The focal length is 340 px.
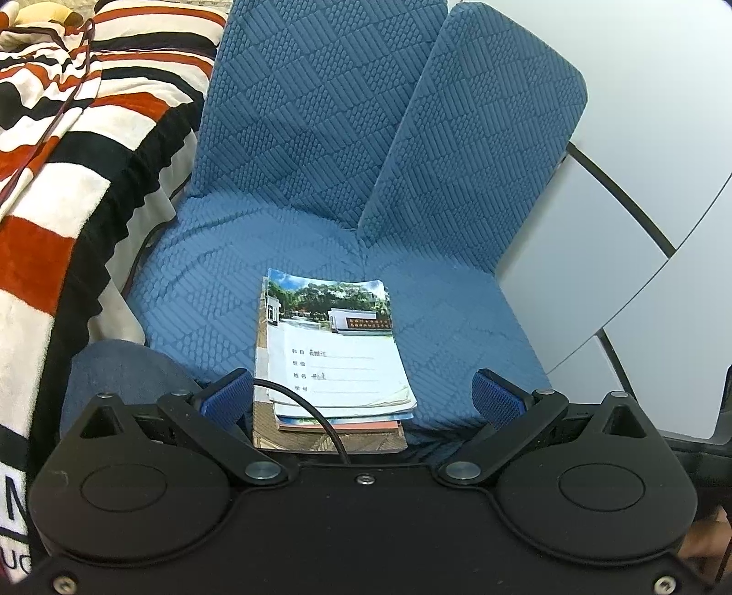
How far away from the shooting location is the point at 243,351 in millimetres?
429

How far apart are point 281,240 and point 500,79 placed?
51.6 cm

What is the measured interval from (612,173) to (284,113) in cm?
69.9

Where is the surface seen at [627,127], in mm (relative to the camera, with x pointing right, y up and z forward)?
(572, 340, 513)

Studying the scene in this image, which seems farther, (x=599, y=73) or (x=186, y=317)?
(x=599, y=73)

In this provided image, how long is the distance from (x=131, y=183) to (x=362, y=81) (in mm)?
432

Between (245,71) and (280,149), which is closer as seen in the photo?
(245,71)

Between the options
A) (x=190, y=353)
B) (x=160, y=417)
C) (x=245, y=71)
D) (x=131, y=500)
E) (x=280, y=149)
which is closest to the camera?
(x=131, y=500)

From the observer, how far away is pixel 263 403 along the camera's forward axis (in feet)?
1.235

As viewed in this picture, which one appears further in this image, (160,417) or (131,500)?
(160,417)

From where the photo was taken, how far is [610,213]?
0.579m

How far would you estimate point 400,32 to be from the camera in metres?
0.478

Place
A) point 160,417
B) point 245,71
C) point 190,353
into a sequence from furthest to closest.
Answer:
point 245,71 → point 190,353 → point 160,417

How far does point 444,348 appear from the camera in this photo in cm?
57.8

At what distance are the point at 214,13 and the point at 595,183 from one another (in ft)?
4.745

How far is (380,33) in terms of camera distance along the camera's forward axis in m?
0.483

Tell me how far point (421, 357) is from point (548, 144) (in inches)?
20.15

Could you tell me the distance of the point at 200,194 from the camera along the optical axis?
0.627 meters

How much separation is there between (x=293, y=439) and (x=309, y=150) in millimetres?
515

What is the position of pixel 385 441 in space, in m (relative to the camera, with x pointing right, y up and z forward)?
(0.025, -0.206, 0.405)

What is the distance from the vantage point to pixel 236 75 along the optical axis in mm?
503

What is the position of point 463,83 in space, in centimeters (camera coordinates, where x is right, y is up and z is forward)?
(17.6, 35.8, 51.6)

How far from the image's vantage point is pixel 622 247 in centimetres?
54.8
